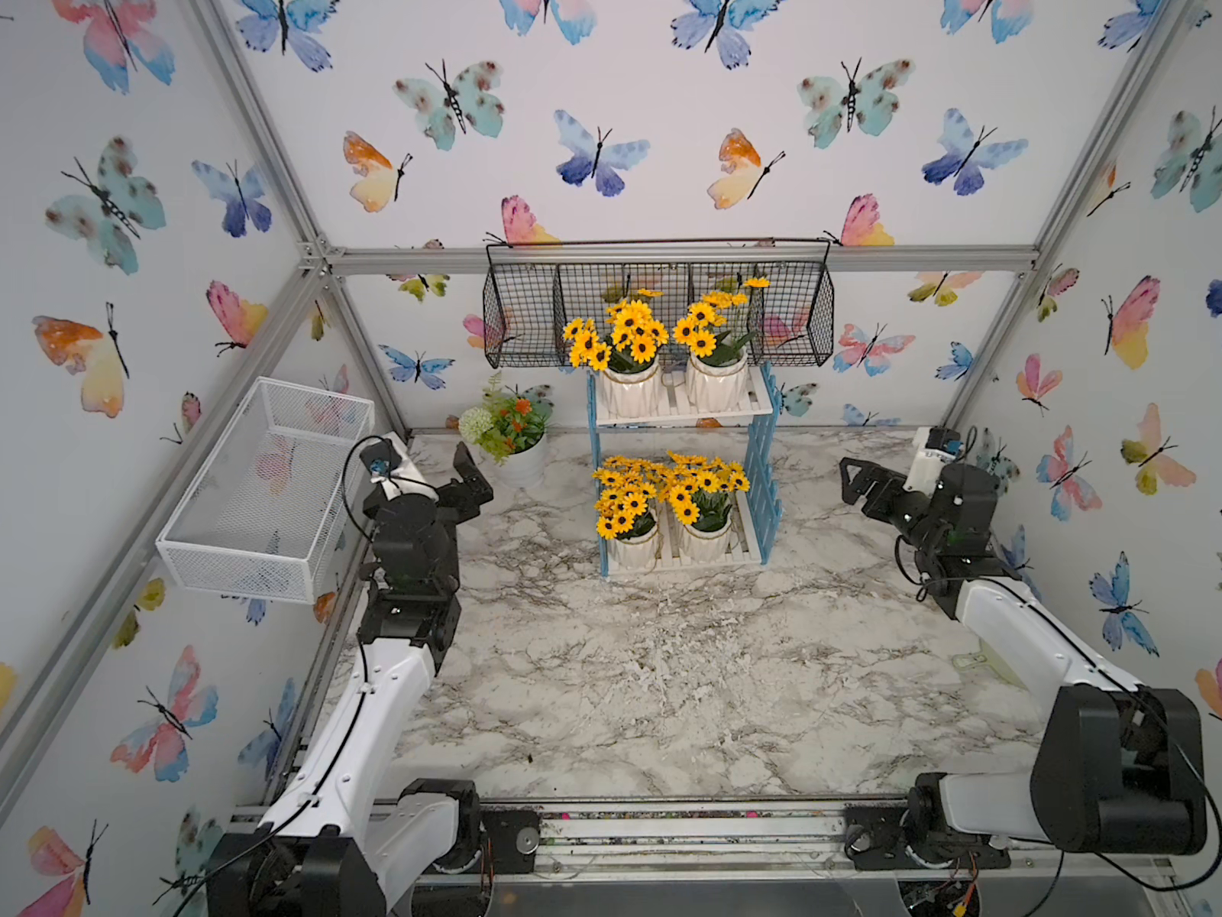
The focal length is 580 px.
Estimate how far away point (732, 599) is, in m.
0.982
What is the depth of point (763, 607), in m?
0.974
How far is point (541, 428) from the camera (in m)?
1.056
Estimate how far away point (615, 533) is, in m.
0.851
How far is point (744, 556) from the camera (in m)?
1.017
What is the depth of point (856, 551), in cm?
104.2
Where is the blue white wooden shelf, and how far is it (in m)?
(736, 438), 1.223 m
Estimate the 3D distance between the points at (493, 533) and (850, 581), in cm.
65.1
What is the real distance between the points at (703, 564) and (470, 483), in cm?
46.4
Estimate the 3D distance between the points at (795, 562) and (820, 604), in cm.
8.6
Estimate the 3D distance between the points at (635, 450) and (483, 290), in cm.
44.7
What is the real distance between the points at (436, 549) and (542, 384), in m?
0.663
